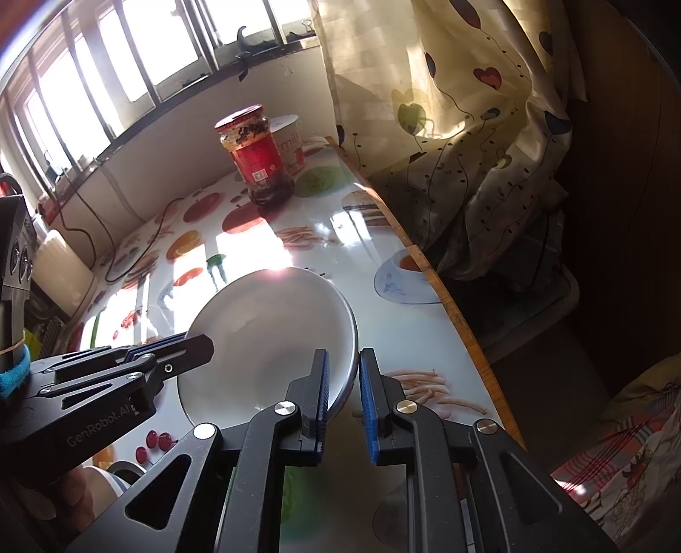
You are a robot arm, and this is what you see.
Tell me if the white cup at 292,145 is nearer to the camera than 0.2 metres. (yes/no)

no

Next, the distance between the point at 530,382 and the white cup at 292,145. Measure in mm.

664

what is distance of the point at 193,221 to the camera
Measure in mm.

394

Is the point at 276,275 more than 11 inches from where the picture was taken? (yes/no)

no

